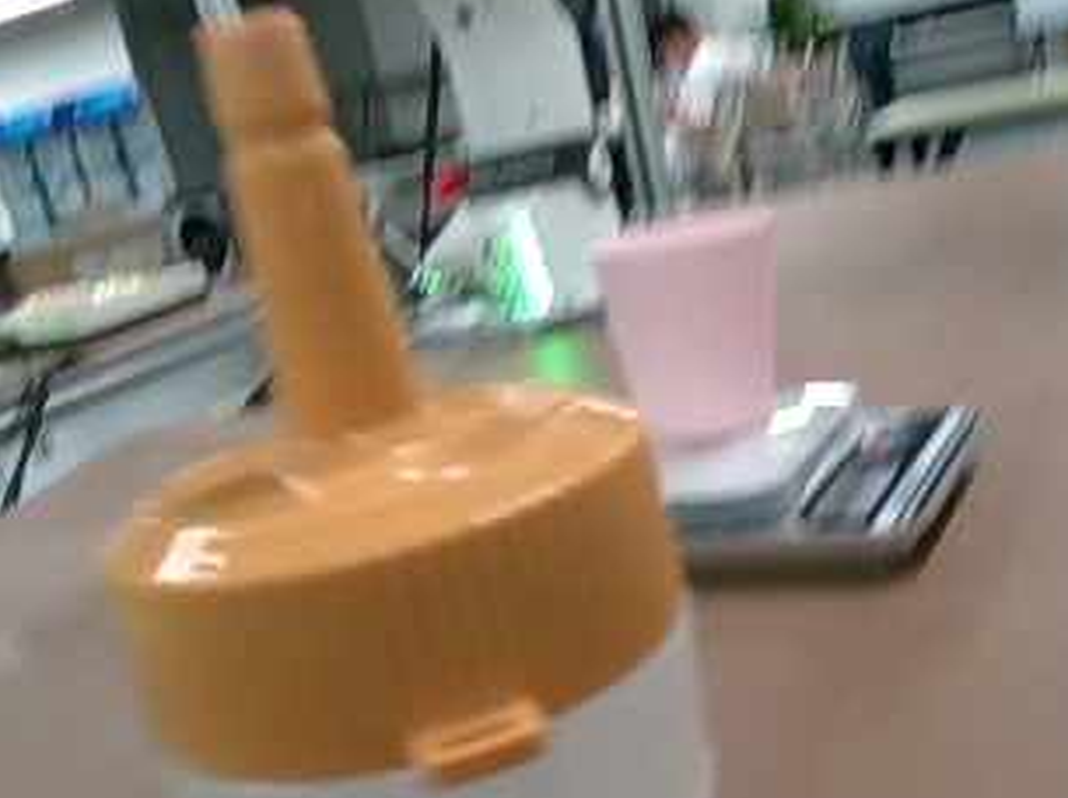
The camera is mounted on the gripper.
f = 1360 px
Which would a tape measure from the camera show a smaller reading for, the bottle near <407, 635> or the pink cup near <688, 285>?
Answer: the bottle
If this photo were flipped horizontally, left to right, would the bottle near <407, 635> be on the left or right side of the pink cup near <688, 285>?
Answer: right
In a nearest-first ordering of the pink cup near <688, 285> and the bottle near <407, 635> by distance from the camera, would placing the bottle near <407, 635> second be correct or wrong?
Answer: wrong
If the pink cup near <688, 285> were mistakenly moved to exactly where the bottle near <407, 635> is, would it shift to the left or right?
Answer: left
